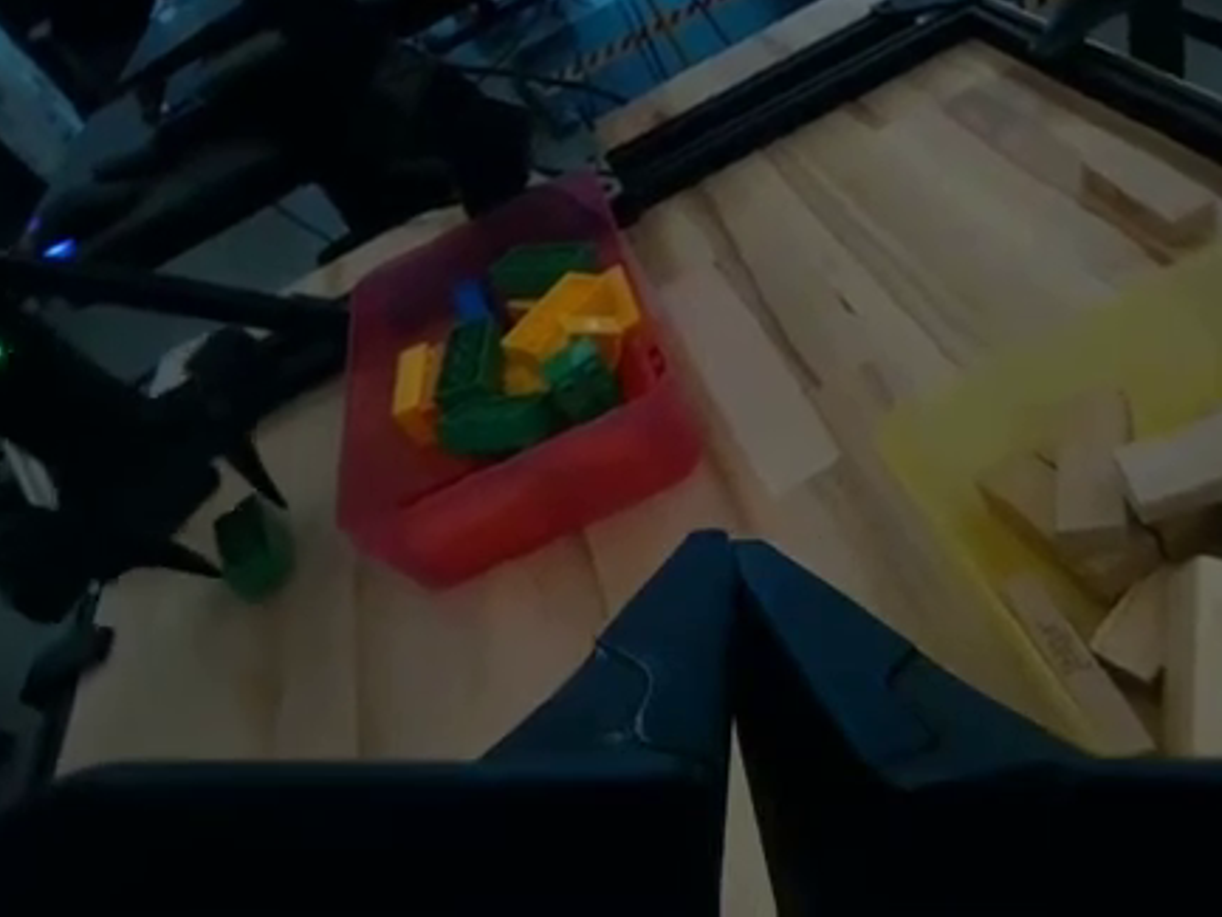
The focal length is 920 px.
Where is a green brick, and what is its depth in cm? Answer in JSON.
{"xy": [252, 551], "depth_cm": 53.9}
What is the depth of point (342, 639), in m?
0.493
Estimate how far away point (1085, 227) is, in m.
0.486
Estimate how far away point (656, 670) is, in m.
0.071
